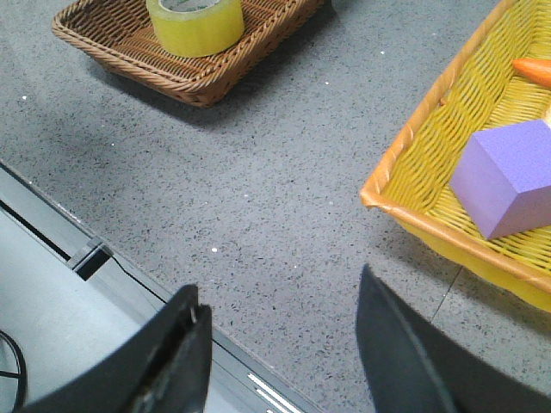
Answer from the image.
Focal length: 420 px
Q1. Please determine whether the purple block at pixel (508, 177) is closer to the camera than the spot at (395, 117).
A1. Yes

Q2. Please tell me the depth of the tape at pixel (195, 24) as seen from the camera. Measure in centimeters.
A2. About 48.1cm

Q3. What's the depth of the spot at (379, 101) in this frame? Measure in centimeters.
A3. About 46.3cm

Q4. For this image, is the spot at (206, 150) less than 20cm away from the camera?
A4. No

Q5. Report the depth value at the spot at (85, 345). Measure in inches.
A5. About 47.0in

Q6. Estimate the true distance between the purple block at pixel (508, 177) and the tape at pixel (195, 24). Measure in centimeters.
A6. About 36.0cm

